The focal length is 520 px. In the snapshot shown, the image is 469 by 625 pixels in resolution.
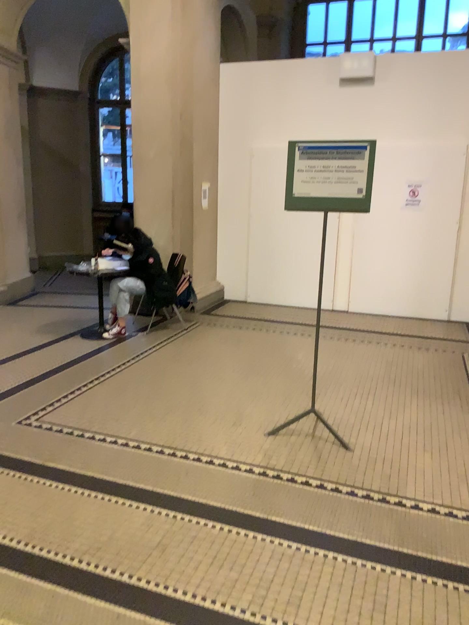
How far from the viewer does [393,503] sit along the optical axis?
263 cm

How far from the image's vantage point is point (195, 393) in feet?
13.1

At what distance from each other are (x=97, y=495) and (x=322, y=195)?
2.05 metres

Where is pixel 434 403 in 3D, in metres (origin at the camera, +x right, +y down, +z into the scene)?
(1.51, 0.73, 3.88)

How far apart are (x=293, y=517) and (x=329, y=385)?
6.02 ft

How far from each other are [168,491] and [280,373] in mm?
1994

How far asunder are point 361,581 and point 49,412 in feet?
7.67

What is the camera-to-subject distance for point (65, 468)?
9.32 ft

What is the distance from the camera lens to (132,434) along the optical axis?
3266 mm

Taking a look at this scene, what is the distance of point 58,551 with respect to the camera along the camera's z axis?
220 cm

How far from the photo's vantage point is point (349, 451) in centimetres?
313

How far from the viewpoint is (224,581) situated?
2.07m

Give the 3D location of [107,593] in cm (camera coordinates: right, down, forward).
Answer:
(-49, 111, 200)

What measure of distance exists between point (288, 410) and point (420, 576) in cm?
170

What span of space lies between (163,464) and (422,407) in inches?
78.0

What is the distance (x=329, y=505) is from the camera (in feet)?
8.49

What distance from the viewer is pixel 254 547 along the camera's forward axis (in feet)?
7.41

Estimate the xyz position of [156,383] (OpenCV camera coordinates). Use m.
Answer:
(-0.62, 0.63, 4.17)
